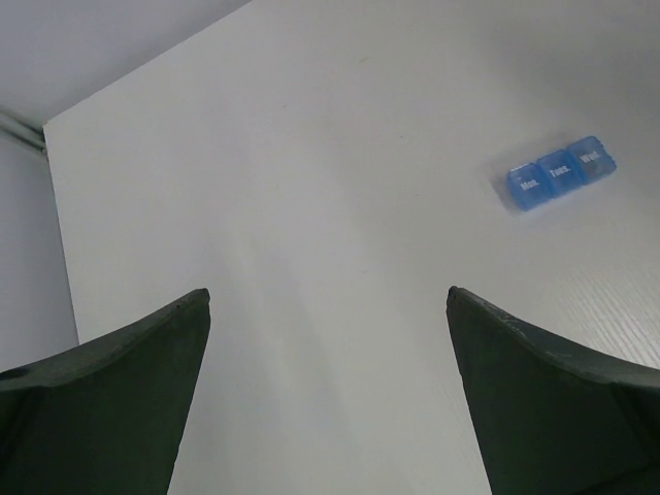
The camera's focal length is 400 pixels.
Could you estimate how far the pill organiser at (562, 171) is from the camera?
Depth: 36.1 cm.

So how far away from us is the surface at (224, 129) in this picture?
I'd estimate 49.9 cm.

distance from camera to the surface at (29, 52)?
Around 50.4 cm.

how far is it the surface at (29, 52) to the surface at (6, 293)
About 30.3 cm, straight-line.

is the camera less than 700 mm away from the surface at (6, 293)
Yes.

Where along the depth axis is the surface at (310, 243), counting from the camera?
Roughly 43.2 cm.

